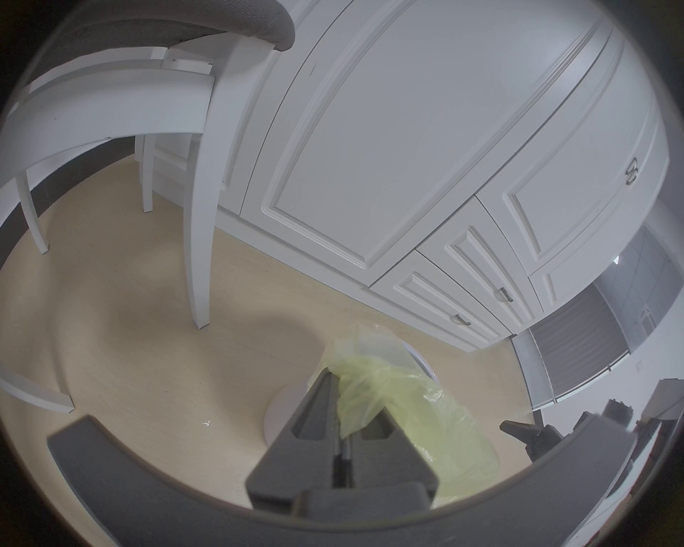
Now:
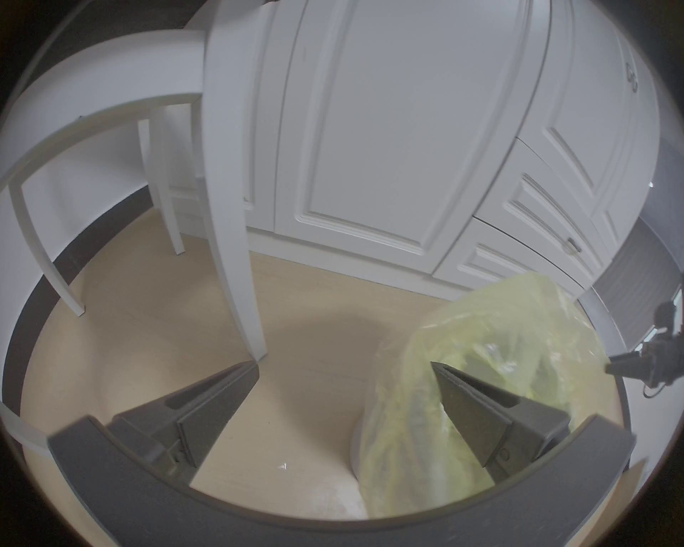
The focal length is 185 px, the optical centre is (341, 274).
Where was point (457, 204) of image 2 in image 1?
[403, 236]
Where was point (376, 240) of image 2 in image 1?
[327, 247]
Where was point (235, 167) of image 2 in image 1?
[215, 185]
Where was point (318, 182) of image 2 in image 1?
[289, 185]
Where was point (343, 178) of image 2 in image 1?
[311, 188]
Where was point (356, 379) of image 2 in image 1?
[281, 361]
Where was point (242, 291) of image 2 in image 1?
[200, 270]
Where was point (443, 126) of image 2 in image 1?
[409, 169]
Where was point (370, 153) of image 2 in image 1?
[339, 173]
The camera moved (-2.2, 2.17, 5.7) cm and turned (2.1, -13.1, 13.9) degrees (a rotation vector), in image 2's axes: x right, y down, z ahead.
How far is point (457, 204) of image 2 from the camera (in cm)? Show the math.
Same point in image 1: (403, 236)
Lens distortion: too large to triangulate
Depth by eye ≈ 31.8 cm
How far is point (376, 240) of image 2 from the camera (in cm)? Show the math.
Same point in image 1: (327, 247)
Lens distortion: small
Corrected for the turn = (327, 247) rotated by (-2.1, 13.1, -13.9) degrees = (364, 253)
Disparity in y = 253 - 240 = 13 px
Pixels from centre = 253 - 274 = -21 px
Depth = (focal length · move down - pixels from centre · move ahead) / disparity = (185 · 2.17 - (-21) · 5.7) / 13 = (401.45 - (-119.7)) / 13 = 521.15 / 13 = 40.1 cm
